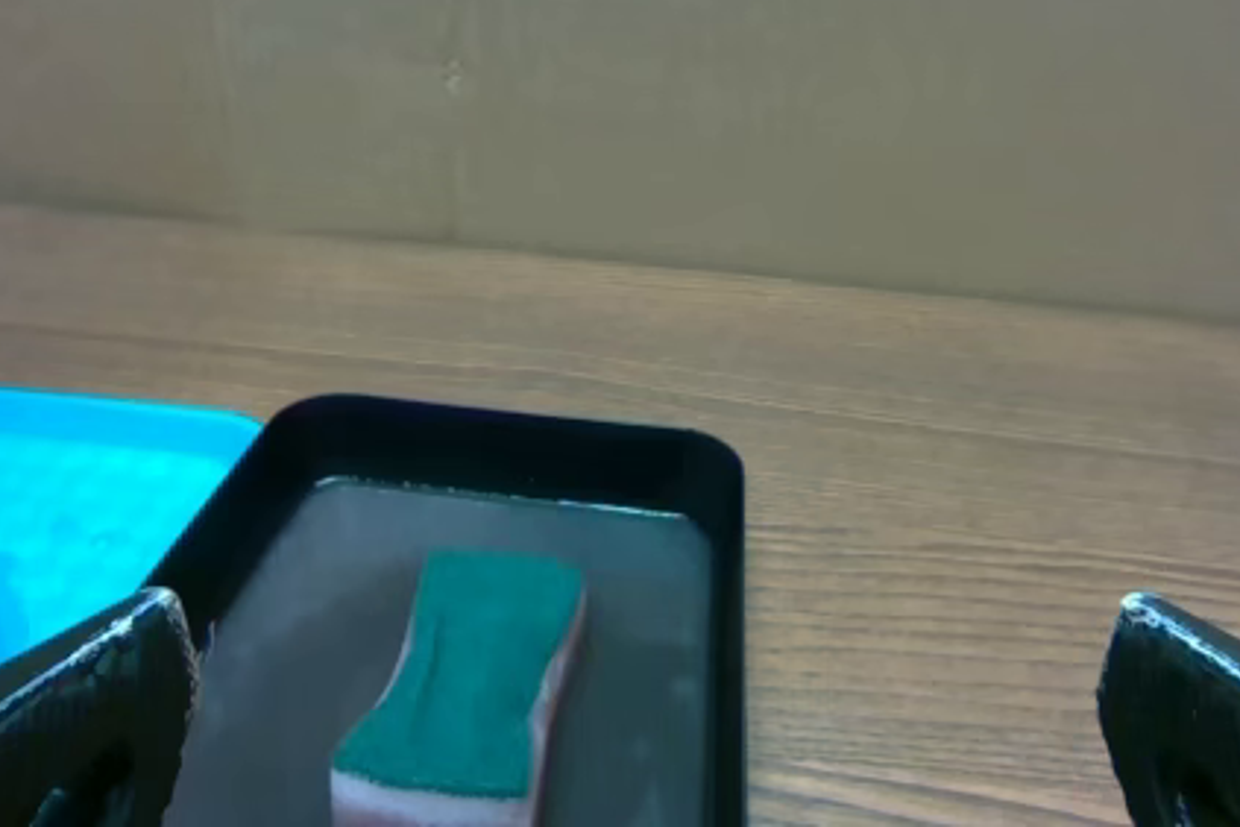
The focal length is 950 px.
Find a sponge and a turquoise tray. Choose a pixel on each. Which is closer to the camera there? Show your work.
Sponge: pixel (438, 763), depth ≈ 25.1 cm
Turquoise tray: pixel (21, 491), depth ≈ 38.1 cm
Compare the depths: 25.1 < 38.1
Closer: sponge
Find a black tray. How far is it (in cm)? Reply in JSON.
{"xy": [367, 476], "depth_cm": 39.9}
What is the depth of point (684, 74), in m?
0.570
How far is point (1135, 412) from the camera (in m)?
0.501
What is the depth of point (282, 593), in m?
0.342
